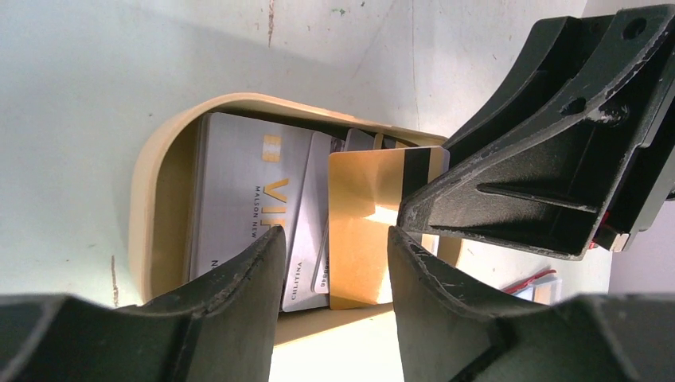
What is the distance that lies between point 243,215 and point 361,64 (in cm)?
12.6

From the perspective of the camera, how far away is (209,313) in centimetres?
6.1

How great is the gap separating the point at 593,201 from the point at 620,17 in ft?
0.235

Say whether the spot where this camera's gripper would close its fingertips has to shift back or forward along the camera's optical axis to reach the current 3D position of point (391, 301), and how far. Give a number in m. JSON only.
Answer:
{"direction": "forward", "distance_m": 0.031}

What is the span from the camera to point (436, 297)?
0.074 metres

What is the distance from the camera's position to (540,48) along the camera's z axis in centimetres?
16.1

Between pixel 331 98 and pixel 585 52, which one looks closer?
pixel 585 52

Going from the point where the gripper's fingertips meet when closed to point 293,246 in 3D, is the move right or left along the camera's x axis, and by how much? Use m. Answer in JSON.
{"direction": "left", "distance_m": 0.020}

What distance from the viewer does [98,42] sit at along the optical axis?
0.129 m

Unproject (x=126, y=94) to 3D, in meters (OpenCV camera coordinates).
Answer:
(-0.085, -0.039, 0.136)

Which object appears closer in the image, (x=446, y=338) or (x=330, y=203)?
(x=446, y=338)

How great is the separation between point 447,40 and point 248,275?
0.252 metres

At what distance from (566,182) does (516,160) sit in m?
0.029

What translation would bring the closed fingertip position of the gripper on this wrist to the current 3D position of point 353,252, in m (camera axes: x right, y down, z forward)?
(0.009, 0.011, 0.016)

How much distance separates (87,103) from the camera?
0.421 feet

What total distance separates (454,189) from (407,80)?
0.415 ft

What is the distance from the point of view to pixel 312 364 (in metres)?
0.213

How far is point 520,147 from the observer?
0.135 m

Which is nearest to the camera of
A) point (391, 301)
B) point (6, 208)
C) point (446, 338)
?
point (446, 338)

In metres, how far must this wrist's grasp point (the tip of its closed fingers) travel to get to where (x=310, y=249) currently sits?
0.022

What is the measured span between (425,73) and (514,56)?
15.1cm

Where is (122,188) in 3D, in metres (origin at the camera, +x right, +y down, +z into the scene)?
(-0.088, -0.002, 0.139)

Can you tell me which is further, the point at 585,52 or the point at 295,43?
the point at 295,43

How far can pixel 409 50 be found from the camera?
240 mm

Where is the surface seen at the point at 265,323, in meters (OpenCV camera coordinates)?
(-0.022, 0.040, 0.104)

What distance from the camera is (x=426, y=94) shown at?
257 millimetres

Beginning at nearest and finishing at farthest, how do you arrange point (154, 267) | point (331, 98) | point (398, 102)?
point (154, 267) < point (331, 98) < point (398, 102)
